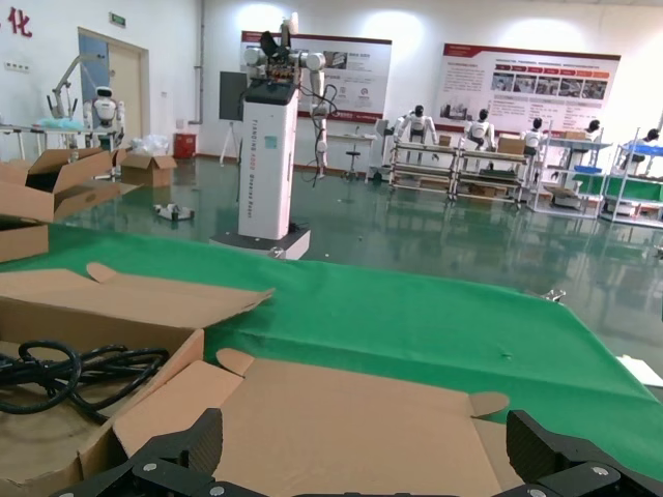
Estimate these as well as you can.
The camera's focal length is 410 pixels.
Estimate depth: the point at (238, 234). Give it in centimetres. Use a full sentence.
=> In camera coordinates, the point at (238, 234) has a depth of 269 cm.
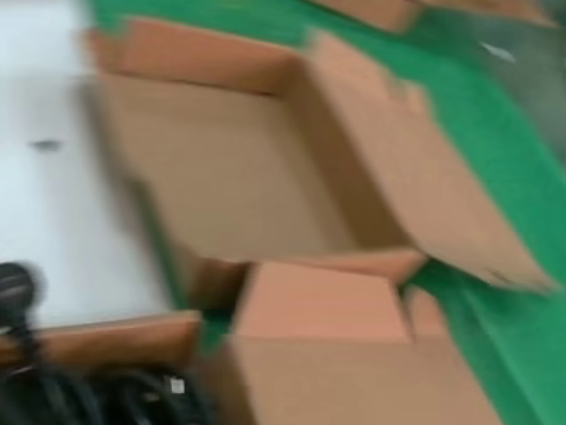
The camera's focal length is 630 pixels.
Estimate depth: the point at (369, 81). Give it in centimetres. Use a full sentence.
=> In camera coordinates, the point at (369, 81) has a depth of 70 cm.
